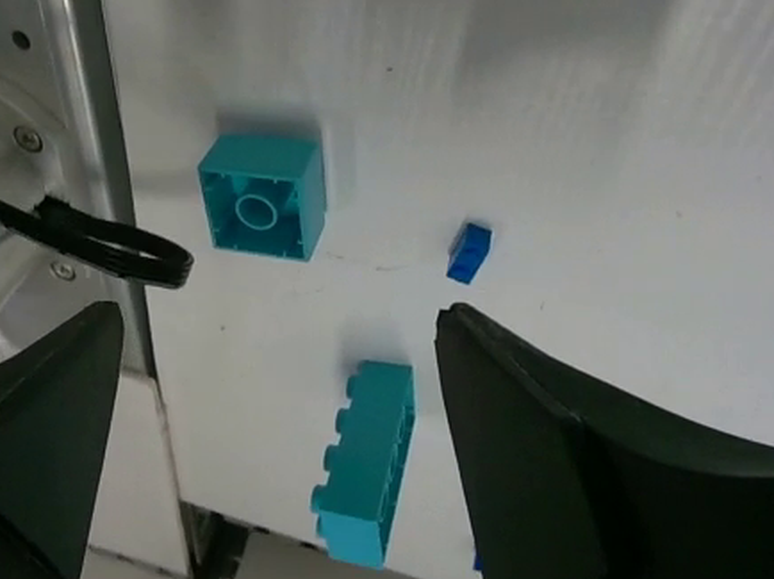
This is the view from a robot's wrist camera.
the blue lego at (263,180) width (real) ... 4 centimeters
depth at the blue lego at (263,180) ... 21 centimeters
